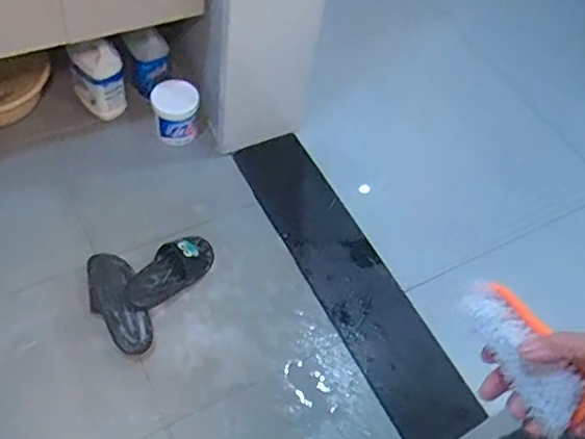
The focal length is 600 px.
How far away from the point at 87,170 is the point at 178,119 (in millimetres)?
300

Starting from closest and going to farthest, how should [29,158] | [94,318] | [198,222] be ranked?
[94,318] < [198,222] < [29,158]

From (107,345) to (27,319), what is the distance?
18.5 centimetres

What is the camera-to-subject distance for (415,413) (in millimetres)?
1202

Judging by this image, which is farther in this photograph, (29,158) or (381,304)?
(29,158)

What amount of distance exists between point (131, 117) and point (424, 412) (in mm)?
964

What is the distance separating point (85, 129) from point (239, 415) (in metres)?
0.814

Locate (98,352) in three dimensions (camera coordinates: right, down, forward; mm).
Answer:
(-388, 265, 1194)

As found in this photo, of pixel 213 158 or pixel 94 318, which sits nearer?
pixel 94 318

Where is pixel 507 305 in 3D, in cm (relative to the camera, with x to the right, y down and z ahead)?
(17.0, 6.8, 47.3)

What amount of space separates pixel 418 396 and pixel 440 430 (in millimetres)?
75

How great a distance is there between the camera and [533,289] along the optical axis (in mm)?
1811

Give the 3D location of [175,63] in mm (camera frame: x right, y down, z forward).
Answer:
(-278, -369, 1418)

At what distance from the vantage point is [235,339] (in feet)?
4.033

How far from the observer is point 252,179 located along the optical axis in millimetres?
1463

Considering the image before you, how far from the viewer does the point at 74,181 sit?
1538 mm

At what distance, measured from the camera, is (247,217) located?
1403 mm

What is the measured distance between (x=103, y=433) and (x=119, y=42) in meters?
0.867

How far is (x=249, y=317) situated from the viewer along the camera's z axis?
127.2 centimetres

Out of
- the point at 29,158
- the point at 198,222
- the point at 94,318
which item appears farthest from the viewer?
the point at 29,158

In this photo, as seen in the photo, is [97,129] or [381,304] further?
[97,129]

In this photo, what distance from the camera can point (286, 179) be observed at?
146.4 cm

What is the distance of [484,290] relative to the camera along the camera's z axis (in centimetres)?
47.5
